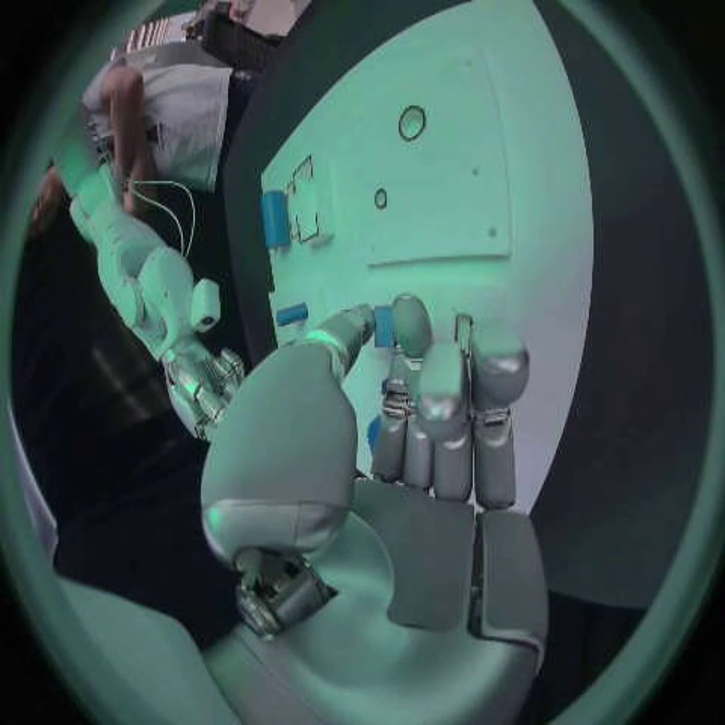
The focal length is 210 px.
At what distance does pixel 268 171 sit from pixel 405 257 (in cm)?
26.1

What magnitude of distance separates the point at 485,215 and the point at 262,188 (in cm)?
32.6

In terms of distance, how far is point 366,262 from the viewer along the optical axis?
0.546 ft

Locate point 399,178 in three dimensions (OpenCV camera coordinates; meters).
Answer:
(0.025, -0.105, 0.123)

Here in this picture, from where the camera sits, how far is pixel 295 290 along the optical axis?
0.254 m

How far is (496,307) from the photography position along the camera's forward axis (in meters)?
0.111

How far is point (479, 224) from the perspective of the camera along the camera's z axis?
100 mm

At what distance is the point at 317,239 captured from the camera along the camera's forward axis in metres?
0.188

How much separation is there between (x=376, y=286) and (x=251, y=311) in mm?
367

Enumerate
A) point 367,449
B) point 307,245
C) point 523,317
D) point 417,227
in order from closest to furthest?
point 523,317
point 417,227
point 307,245
point 367,449

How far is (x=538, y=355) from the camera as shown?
0.101 meters

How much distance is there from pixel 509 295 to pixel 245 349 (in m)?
0.606

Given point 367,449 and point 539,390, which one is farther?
point 367,449

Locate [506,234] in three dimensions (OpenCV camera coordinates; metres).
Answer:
(0.081, -0.059, 0.092)

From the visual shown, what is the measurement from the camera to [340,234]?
18.0 cm

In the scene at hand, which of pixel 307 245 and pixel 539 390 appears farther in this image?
pixel 307 245

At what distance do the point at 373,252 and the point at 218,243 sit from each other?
535 mm

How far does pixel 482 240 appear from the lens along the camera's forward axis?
0.102 meters

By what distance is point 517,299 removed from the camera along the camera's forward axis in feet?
0.333

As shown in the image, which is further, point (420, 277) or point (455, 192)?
point (420, 277)

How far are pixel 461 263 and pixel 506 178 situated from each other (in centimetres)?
5.2

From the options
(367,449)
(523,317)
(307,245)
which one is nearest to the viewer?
(523,317)

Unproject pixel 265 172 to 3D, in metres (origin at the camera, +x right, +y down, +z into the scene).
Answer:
(-0.154, -0.236, 0.244)
